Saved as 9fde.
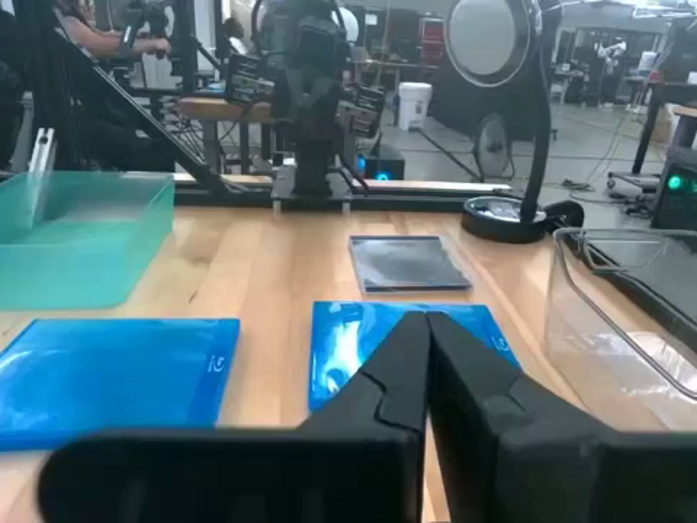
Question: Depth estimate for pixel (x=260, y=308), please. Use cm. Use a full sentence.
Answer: As far as I can tell, pixel (x=260, y=308) is 47.0 centimetres from the camera.

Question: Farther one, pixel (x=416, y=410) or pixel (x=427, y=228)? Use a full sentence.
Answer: Of pixel (x=416, y=410) and pixel (x=427, y=228), the one with the larger depth is pixel (x=427, y=228).

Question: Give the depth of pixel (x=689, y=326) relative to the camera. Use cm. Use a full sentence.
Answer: From the viewpoint of this photo, pixel (x=689, y=326) is 44.2 centimetres away.

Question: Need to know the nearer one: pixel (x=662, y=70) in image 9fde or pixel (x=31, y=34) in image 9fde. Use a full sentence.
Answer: Comparing how far pixel (x=662, y=70) in image 9fde and pixel (x=31, y=34) in image 9fde are from the camera, the nearer is pixel (x=31, y=34) in image 9fde.

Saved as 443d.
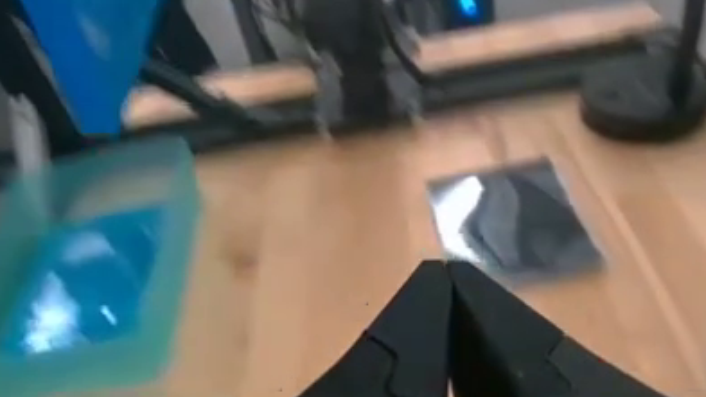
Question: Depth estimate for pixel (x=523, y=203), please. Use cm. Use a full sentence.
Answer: The camera depth at pixel (x=523, y=203) is 52.9 centimetres.

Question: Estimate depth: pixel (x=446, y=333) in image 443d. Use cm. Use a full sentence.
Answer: Pixel (x=446, y=333) in image 443d is at a depth of 7.4 centimetres.

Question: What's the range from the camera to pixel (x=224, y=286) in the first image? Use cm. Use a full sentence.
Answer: The distance from the camera to pixel (x=224, y=286) in the first image comes out to 50.8 centimetres.

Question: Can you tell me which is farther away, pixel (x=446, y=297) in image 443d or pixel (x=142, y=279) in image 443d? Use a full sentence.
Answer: Of the pair pixel (x=446, y=297) in image 443d and pixel (x=142, y=279) in image 443d, the one farther out is pixel (x=142, y=279) in image 443d.

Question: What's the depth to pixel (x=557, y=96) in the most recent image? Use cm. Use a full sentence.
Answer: Measured from the camera, pixel (x=557, y=96) in the most recent image is 65.6 centimetres away.

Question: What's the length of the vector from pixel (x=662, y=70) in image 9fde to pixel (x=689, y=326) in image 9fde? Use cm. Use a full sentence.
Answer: distance from pixel (x=662, y=70) in image 9fde to pixel (x=689, y=326) in image 9fde is roughly 441.6 centimetres

